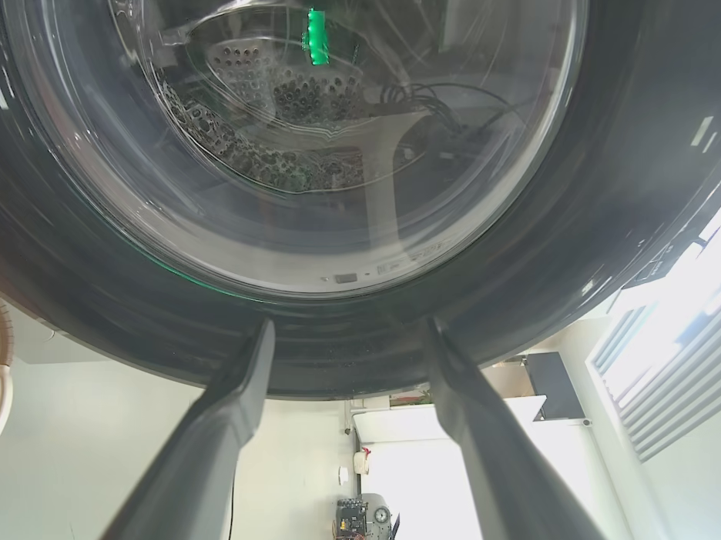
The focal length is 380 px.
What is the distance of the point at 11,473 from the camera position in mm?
435

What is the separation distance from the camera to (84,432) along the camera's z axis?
1.883 ft

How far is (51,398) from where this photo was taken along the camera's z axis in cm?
51.4

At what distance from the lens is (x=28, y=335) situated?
1.238 feet
